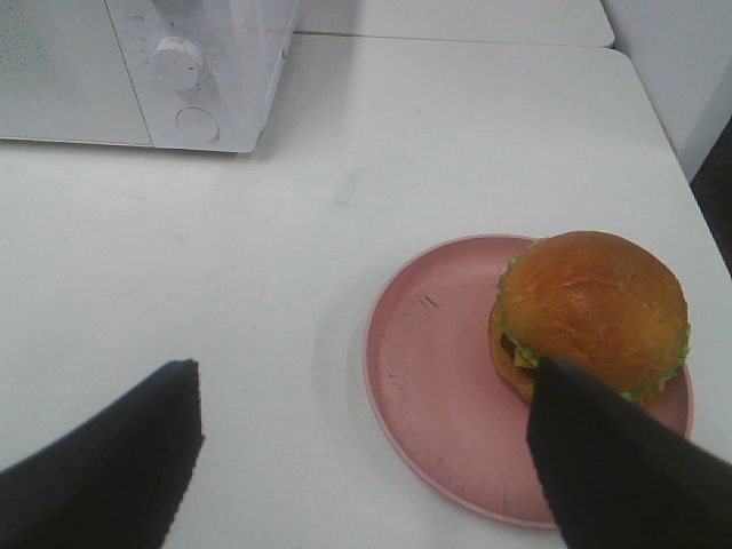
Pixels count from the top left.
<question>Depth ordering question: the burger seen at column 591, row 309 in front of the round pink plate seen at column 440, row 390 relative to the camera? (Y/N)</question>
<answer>Y.</answer>
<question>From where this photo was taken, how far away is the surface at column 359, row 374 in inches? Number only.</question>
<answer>15.6</answer>
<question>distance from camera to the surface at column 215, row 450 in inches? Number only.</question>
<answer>14.3</answer>
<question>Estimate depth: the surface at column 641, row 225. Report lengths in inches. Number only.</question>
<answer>19.3</answer>
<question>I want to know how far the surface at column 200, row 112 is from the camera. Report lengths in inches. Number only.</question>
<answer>19.2</answer>
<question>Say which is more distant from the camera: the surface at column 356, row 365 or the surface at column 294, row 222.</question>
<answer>surface at column 294, row 222</answer>
